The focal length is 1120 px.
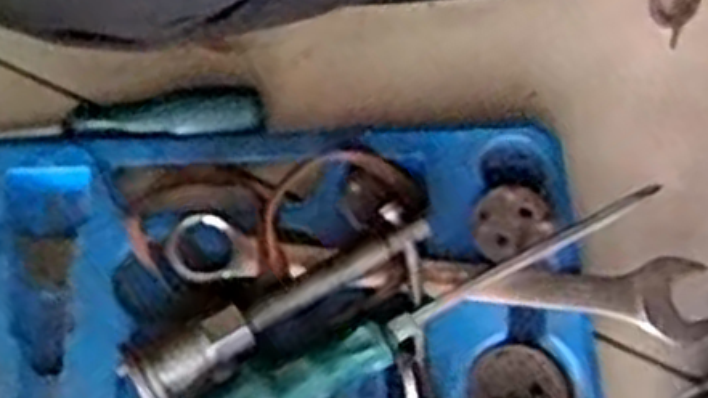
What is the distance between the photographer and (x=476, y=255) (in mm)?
532

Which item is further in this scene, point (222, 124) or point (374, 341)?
point (222, 124)

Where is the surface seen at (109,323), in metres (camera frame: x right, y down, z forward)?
(-0.112, 0.057, 0.519)

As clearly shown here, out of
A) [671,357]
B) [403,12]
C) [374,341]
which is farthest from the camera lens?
[403,12]

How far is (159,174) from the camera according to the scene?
1.820ft

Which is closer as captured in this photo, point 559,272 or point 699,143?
point 559,272

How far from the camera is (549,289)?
525mm

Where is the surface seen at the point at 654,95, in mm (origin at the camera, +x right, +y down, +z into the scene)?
(163, -56, 604)

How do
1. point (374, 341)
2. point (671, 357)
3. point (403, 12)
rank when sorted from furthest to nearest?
1. point (403, 12)
2. point (671, 357)
3. point (374, 341)

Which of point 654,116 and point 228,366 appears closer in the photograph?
point 228,366

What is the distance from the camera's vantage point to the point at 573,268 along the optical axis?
53.1cm

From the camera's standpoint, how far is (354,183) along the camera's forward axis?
542mm

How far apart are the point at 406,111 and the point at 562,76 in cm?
8.9

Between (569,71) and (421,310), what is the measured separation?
176 millimetres

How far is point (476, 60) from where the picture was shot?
0.61 m

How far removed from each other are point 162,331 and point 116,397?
3.6 centimetres

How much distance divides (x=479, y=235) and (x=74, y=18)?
21.5cm

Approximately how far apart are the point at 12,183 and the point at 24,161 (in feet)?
0.04

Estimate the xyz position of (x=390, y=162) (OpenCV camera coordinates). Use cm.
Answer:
(1.8, -1.8, 54.7)

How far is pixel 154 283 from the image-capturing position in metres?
0.52

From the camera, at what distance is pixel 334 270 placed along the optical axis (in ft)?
1.68

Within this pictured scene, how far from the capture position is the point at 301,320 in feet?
1.70

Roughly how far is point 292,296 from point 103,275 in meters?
0.09
